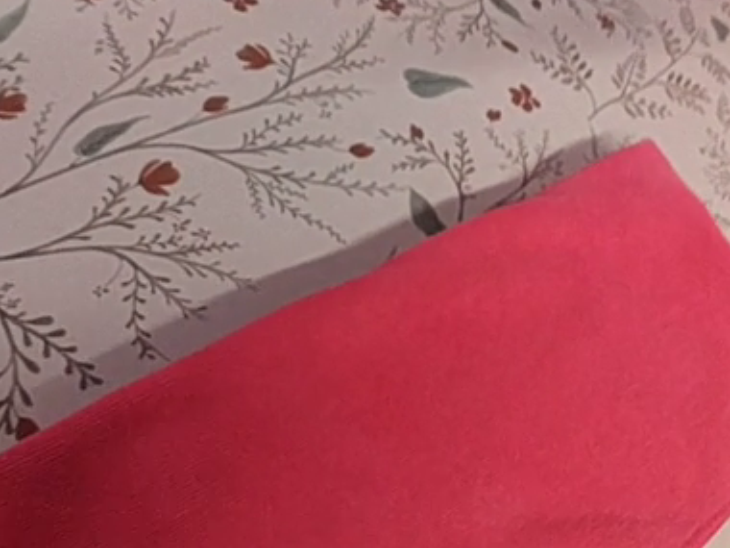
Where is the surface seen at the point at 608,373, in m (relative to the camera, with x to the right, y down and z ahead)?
(0.089, 0.037, 0.228)

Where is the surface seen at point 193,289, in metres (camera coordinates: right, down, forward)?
(-0.058, 0.005, 0.215)

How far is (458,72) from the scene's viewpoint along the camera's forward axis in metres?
0.296

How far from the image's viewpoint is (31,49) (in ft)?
0.803

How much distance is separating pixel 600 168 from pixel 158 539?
22.2 centimetres

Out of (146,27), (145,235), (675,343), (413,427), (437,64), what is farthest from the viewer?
(437,64)

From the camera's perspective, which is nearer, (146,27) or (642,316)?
(642,316)

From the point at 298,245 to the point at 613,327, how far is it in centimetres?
12.1

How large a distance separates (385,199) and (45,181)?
129mm

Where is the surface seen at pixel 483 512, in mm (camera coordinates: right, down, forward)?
(36, 74, 192)

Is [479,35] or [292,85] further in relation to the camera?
[479,35]

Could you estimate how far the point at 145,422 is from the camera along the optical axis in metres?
0.178

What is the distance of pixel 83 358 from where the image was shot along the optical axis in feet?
0.638

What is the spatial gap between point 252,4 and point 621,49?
0.208m

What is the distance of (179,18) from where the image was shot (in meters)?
0.271

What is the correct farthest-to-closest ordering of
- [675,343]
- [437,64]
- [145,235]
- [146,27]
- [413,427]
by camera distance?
1. [437,64]
2. [146,27]
3. [675,343]
4. [145,235]
5. [413,427]

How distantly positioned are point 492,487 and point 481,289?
0.224 feet

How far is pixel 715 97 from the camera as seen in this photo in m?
0.348

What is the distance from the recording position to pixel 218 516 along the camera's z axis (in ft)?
0.563

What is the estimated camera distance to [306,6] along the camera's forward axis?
29.2cm

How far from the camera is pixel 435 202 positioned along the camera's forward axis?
255 millimetres

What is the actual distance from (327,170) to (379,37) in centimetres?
8.6

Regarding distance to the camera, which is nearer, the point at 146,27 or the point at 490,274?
the point at 490,274
